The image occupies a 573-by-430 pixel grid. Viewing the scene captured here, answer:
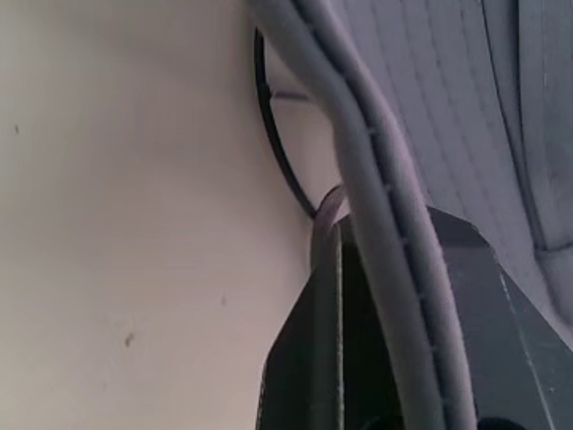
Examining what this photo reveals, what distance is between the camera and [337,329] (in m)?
0.07

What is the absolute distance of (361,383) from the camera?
0.06 metres

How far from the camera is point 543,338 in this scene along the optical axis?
67mm

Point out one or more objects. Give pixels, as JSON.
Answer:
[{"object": "thin black wire", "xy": [270, 132]}]

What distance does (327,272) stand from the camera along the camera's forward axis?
0.235 feet

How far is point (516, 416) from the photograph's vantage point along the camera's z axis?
59 millimetres

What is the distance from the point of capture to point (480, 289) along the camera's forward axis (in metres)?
0.07

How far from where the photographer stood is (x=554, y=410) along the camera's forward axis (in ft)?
0.20

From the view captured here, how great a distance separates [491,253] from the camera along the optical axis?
73mm
